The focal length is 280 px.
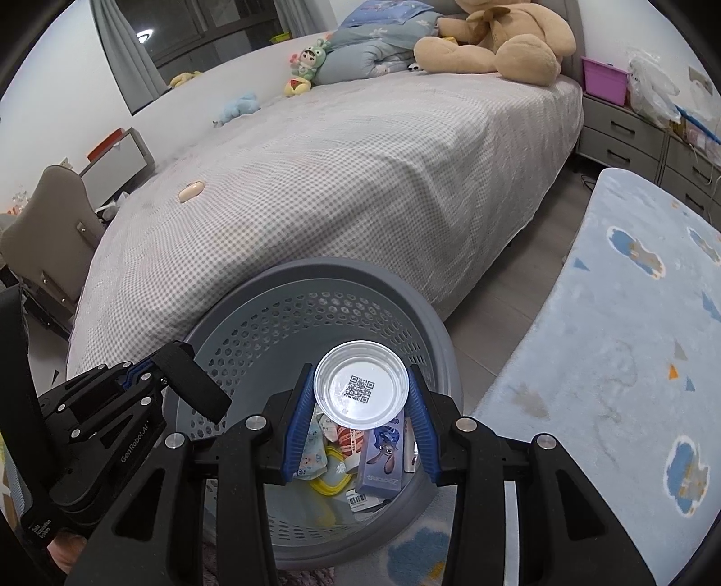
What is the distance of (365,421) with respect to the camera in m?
0.11

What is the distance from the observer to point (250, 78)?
1.14 metres

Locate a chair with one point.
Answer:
(50, 212)

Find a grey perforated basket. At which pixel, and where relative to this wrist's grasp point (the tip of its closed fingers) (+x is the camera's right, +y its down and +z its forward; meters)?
[343,266], offset (-0.017, -0.068, 0.115)

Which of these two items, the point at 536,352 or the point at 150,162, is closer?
the point at 536,352

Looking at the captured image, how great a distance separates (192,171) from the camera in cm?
52.6

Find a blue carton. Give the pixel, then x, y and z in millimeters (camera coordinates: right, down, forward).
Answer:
[381,455], at (23, 172, 276)

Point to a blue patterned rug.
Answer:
(631, 338)

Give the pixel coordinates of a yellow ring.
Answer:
(334, 485)

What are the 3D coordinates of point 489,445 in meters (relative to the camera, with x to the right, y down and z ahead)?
(0.037, 0.041, 0.066)

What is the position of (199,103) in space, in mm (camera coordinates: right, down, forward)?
(-902, -1105, 1047)

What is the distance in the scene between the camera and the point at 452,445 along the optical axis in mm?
72

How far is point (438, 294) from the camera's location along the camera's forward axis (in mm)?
494

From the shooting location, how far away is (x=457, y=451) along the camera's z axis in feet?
0.23

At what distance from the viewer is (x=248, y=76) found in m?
1.13

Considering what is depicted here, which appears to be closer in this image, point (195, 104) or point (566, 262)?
point (566, 262)

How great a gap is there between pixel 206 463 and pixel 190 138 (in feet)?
5.53

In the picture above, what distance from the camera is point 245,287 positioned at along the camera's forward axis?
0.27 m

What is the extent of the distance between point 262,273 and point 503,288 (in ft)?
2.16

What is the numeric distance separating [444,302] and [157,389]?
500 millimetres

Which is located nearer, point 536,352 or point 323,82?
point 536,352

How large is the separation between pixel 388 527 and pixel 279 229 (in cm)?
26.4
